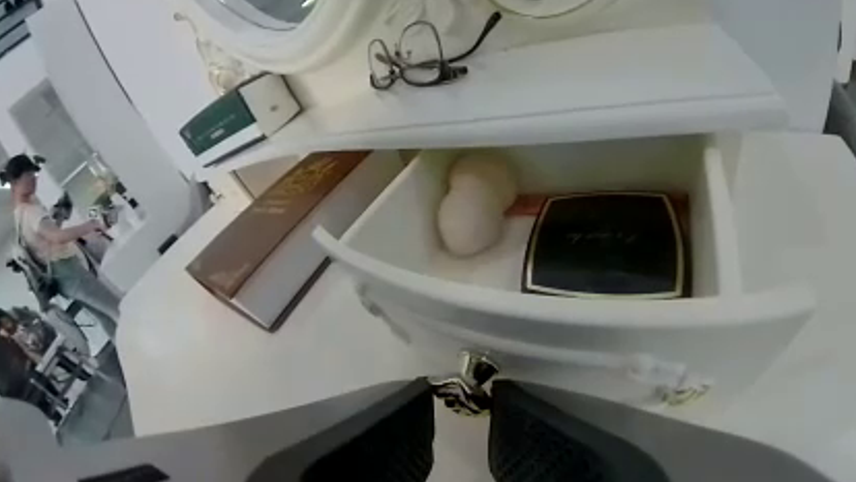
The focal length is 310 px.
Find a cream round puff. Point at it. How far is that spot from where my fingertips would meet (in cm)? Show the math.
Where the fingertips would meet: at (446, 371), depth: about 10.7 cm
Cream round puff: at (476, 207), depth: about 19.1 cm
Forward = object depth - fingertip depth = 19.1 - 10.7 = 8.4 cm
Right of the fingertips: about 1.4 cm
Down from the fingertips: about -6.4 cm
Total distance = sqrt(forward^2 + right^2 + down^2) = sqrt(8.4^2 + 1.4^2 + (-6.4)^2) = 10.7 cm
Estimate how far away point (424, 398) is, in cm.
9.3
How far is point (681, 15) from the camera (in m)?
0.152
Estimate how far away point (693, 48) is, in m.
0.123
